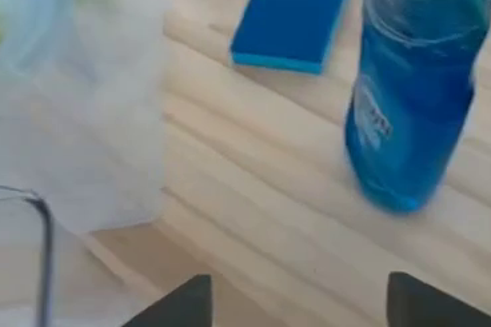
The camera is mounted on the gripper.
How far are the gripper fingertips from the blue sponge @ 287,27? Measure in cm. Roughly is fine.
23 cm
